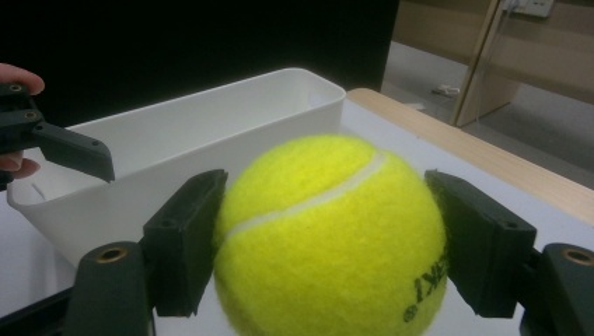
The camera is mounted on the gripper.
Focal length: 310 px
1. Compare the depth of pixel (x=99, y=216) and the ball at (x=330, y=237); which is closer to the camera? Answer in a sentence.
In this photo, of pixel (x=99, y=216) and the ball at (x=330, y=237), the one closer to the camera is the ball at (x=330, y=237).
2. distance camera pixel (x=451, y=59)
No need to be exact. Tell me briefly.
The camera depth at pixel (x=451, y=59) is 162 centimetres.
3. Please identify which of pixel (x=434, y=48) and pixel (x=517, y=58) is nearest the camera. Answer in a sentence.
Measured from the camera, the closer of pixel (x=434, y=48) and pixel (x=517, y=58) is pixel (x=517, y=58).
